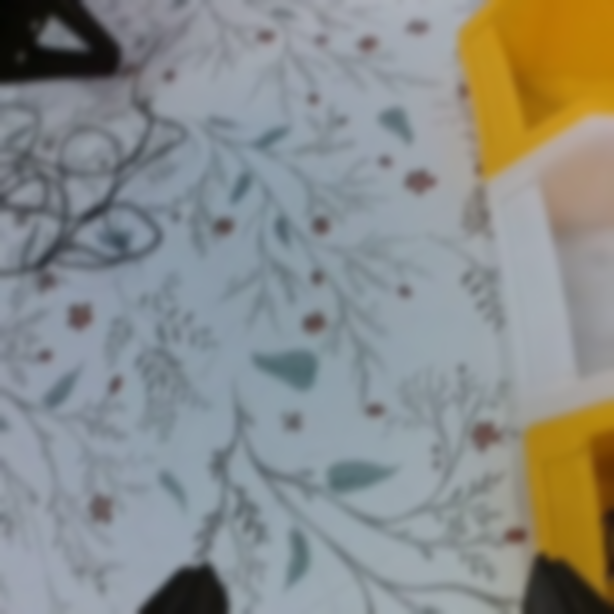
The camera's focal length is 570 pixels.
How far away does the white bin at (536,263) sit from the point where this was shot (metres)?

The depth at the white bin at (536,263) is 0.236 metres.

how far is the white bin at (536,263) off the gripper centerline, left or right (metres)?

Taken left-right from the claw, the white bin at (536,263) is located 0.074 metres right.

